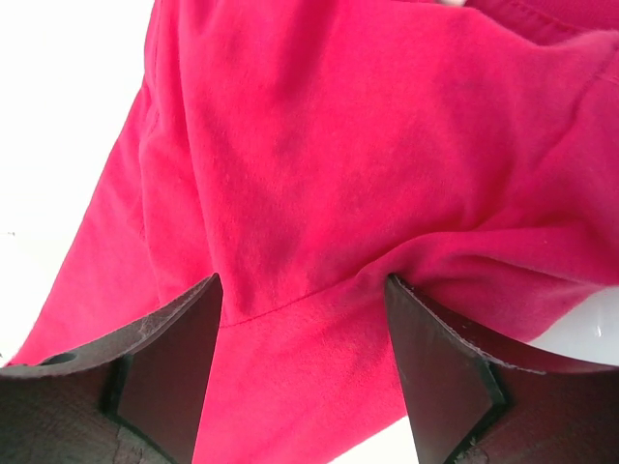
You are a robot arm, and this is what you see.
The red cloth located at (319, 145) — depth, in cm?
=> 14.5 cm
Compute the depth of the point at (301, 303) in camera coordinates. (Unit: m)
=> 0.154 m
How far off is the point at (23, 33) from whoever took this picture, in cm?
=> 25.4 cm
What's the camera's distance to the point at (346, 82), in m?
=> 0.139 m
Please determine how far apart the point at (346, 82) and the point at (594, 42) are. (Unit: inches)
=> 2.9 in
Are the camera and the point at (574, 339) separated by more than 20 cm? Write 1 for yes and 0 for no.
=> 0
